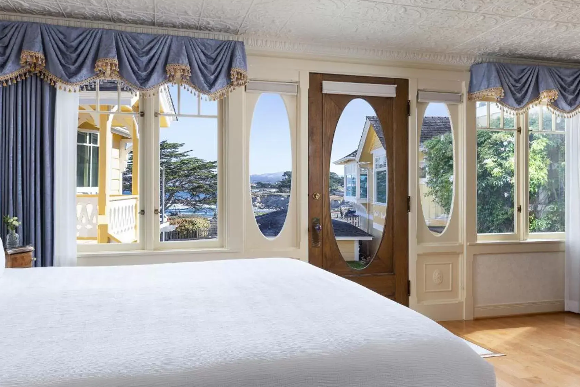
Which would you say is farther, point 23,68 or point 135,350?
point 23,68

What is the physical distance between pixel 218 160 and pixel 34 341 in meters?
3.04

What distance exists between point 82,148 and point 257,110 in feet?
4.78

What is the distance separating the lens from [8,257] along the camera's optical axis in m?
3.19

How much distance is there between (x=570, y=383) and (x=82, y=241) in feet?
11.9

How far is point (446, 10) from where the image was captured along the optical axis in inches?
142

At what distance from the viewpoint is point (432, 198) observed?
15.6ft

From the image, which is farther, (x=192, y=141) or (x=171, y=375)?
(x=192, y=141)

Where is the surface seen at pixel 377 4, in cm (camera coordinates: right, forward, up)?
(60, 350, 129)

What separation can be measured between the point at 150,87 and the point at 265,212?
137cm

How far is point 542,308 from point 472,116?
6.84ft

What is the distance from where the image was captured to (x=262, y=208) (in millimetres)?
4337

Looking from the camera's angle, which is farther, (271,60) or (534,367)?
(271,60)

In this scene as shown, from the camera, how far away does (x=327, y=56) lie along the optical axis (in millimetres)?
4457

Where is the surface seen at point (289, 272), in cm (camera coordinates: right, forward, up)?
(0, 246, -39)

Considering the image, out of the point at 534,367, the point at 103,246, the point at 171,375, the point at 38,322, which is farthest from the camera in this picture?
the point at 103,246

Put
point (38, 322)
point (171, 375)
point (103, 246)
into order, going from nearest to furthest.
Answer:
point (171, 375)
point (38, 322)
point (103, 246)

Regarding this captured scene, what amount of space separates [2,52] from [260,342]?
3291mm

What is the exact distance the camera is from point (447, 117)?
482 cm

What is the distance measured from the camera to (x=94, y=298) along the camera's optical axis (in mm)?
1879

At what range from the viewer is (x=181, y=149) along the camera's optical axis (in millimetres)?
4206

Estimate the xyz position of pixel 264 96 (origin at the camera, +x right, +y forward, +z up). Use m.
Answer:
(-0.22, 4.38, 0.83)

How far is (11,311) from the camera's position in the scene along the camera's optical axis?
166 centimetres
